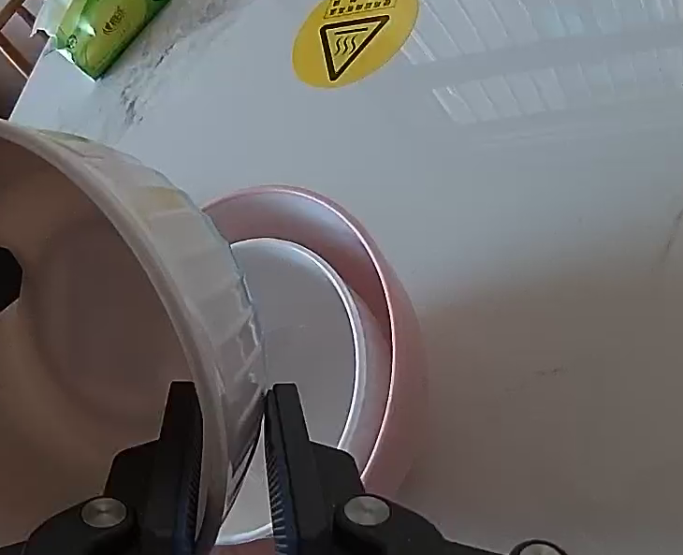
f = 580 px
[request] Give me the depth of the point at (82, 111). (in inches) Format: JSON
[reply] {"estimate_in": 20.9}
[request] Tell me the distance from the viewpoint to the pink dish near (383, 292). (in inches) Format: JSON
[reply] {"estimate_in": 6.8}
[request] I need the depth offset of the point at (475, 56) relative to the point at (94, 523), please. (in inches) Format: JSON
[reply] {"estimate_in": 8.2}
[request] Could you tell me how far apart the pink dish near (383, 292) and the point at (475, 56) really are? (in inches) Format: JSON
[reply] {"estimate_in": 6.7}
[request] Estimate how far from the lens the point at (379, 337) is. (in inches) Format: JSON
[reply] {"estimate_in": 6.9}
